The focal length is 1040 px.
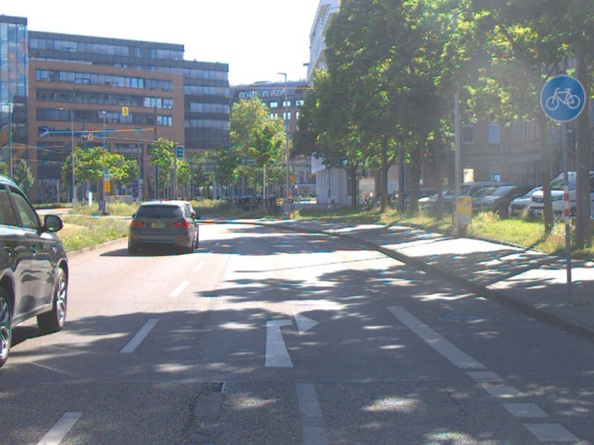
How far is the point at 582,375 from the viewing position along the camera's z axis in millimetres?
9132

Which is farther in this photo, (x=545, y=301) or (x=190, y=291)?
(x=190, y=291)

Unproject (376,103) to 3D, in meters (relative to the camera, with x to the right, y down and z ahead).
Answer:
(3.24, -4.62, 42.26)

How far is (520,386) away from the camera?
28.0 ft

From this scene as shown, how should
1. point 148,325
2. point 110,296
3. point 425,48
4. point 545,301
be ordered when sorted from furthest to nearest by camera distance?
point 425,48
point 110,296
point 545,301
point 148,325

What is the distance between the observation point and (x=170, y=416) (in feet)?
24.4

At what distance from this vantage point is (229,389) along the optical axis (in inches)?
339

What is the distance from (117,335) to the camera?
12035 millimetres

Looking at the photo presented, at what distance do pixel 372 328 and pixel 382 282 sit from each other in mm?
7046

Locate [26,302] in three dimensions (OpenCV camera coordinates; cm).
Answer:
(-257, 73, 1001)

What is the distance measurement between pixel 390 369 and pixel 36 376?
123 inches

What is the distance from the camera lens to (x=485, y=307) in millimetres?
15108

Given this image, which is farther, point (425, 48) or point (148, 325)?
point (425, 48)

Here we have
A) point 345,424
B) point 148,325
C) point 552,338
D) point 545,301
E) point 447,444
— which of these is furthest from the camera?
point 545,301

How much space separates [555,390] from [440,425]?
155cm

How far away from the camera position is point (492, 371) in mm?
9350

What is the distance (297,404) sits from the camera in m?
7.78

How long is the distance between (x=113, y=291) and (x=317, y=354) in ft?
25.4

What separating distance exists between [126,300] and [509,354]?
7331mm

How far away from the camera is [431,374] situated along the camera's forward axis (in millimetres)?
9177

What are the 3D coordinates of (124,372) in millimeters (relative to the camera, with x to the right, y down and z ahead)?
(-1517, 1262, 9312)

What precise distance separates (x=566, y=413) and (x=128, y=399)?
3.31m

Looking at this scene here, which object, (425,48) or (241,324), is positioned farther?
(425,48)
